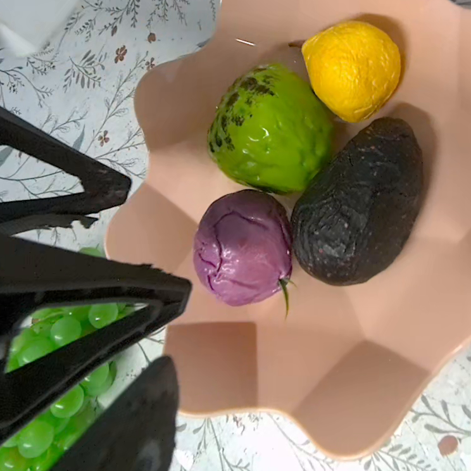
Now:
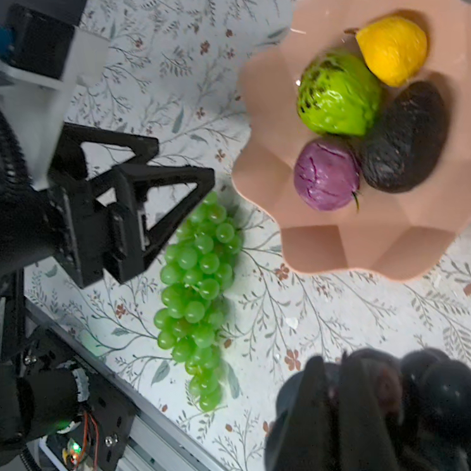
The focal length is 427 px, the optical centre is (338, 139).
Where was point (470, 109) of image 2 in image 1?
[458, 165]
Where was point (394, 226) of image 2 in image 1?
[338, 336]
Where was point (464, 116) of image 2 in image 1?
[450, 174]
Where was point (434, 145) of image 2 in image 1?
[403, 217]
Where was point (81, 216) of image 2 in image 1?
moved
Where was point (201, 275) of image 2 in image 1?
hidden
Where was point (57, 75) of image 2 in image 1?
moved
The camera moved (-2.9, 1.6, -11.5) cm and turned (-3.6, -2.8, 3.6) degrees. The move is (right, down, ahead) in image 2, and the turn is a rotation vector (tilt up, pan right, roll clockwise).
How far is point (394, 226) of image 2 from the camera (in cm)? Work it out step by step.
Match in image 1: (338, 336)
Lens distortion: small, but non-square pixels can throw off triangulation
Estimated depth ≈ 34.6 cm
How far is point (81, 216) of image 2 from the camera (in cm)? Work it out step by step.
Match in image 1: it moved, so can't triangulate
Estimated depth ≈ 24.0 cm
